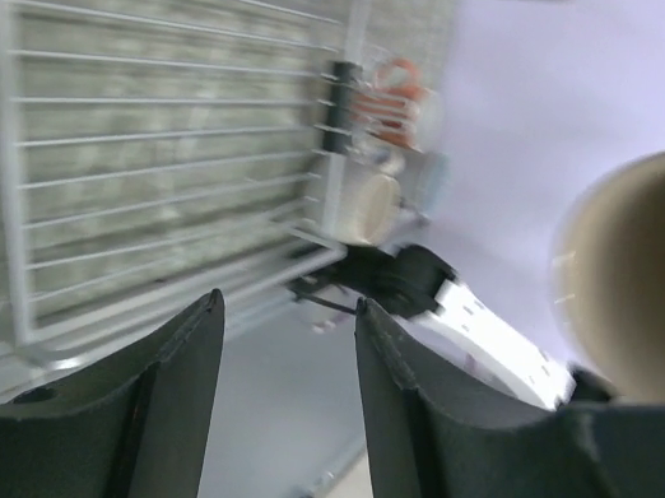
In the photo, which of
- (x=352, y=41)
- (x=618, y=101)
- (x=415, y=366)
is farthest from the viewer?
(x=618, y=101)

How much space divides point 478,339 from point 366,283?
14.7 centimetres

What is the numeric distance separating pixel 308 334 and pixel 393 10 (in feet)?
1.404

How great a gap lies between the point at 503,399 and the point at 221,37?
0.394m

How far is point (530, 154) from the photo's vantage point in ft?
2.598

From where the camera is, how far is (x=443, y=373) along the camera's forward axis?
89 mm

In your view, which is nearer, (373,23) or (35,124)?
(35,124)

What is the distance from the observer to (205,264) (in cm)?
47.3

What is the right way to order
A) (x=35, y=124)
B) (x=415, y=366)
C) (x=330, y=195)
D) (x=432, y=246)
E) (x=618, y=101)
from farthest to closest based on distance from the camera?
(x=432, y=246), (x=618, y=101), (x=330, y=195), (x=35, y=124), (x=415, y=366)

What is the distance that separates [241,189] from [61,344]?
209mm

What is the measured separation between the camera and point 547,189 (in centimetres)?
79.1

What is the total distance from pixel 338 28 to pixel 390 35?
0.388 feet

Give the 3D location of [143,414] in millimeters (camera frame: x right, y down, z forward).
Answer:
(-30, 26, 77)

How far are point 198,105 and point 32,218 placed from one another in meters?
0.156

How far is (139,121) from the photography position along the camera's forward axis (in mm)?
361

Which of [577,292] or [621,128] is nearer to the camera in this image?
[577,292]

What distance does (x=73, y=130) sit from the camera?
322mm

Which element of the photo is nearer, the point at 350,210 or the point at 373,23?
the point at 350,210

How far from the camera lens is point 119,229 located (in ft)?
1.240

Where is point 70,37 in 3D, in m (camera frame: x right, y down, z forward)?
(-0.164, -0.132, 0.301)

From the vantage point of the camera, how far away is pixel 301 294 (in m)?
0.618

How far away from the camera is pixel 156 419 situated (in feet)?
0.273

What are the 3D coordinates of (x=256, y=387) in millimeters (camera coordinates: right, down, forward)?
(-95, 173, 619)
